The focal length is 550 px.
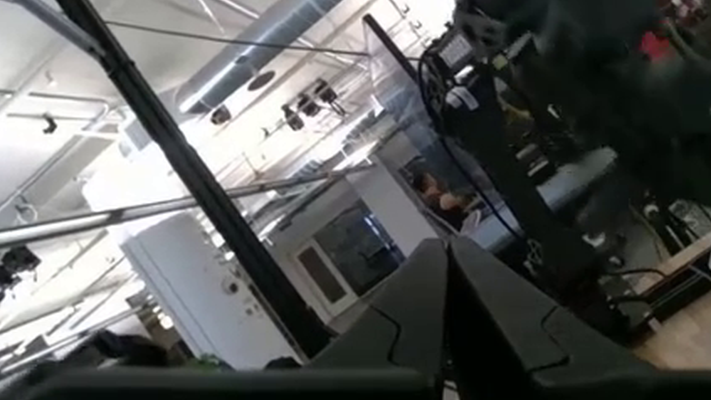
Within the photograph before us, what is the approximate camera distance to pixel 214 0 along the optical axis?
311.6cm

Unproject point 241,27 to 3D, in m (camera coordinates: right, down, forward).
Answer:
(-0.733, -1.113, 3.511)

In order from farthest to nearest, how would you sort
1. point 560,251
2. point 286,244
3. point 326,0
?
point 286,244 → point 326,0 → point 560,251

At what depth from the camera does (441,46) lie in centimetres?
60.2

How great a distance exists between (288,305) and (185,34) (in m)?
2.827

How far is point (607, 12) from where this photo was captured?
34.1cm

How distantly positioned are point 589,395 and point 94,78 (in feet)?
11.424

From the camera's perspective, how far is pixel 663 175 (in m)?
0.387

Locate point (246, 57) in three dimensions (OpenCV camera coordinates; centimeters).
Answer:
(-68.1, -89.4, 342.9)

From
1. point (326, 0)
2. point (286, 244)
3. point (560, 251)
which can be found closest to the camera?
point (560, 251)

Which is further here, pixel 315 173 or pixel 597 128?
pixel 315 173

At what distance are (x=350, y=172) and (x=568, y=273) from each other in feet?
13.084

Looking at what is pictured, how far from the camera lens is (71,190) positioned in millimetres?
3618

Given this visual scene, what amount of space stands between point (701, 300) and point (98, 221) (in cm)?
343.0

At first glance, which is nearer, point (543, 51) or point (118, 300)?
point (543, 51)

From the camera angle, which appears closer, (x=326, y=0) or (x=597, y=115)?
(x=597, y=115)

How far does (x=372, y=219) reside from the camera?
457.8 cm

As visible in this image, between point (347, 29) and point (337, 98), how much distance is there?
62.4cm

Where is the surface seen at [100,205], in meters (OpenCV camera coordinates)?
(-1.601, 0.031, 3.546)

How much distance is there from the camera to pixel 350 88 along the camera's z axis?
15.449 ft

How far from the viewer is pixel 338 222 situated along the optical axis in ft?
15.065

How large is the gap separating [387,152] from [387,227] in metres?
0.642

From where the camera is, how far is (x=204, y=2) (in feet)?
10.088
